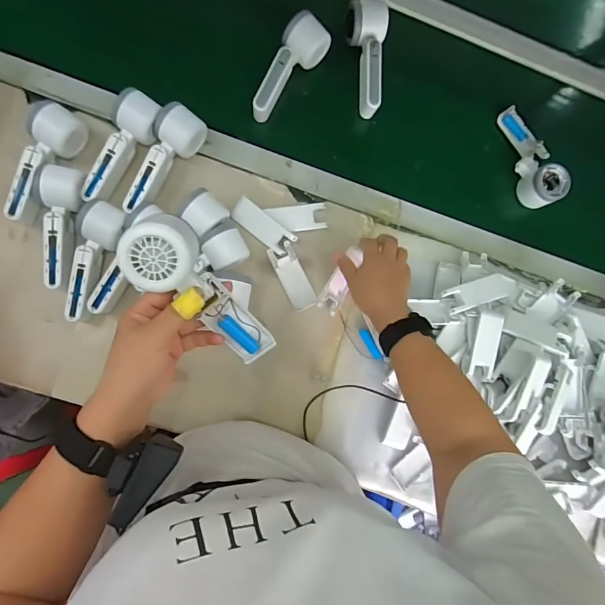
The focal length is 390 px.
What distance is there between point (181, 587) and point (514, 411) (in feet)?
1.640

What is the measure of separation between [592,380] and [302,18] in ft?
2.213

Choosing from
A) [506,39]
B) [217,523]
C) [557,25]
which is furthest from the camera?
[557,25]

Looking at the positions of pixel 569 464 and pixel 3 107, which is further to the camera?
pixel 569 464

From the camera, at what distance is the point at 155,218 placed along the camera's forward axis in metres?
0.338

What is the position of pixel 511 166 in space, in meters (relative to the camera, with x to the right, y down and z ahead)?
(0.334, -0.218, 0.632)

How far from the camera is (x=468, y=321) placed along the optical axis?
581mm

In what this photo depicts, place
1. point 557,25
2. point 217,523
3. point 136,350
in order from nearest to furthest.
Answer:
point 217,523 → point 136,350 → point 557,25

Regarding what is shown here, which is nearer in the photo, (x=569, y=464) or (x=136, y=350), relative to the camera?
(x=136, y=350)

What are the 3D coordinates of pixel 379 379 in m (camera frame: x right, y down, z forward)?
(0.114, 0.114, 0.585)

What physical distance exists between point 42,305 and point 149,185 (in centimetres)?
22.8

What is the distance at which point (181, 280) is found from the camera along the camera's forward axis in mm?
324

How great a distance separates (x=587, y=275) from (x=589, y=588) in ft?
1.766

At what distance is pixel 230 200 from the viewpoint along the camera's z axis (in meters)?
0.588

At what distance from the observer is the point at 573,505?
23.29 inches

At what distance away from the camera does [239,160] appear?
59.5cm

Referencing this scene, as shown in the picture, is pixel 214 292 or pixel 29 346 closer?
pixel 214 292

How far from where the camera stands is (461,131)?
65.9 cm

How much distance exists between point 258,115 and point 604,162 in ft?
1.990

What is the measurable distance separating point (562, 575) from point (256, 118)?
1.996ft

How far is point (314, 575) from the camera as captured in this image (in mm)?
222

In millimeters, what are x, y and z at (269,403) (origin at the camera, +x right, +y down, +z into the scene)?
(-49, 153, 590)

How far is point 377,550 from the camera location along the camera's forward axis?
0.238 m
